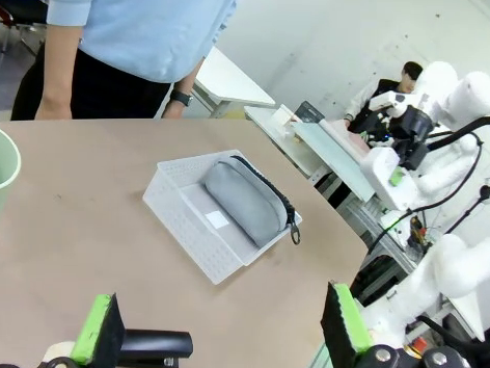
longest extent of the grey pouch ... 18.7 cm.
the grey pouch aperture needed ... 10.2 cm.
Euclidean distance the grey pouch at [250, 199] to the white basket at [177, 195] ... 19.7 cm.
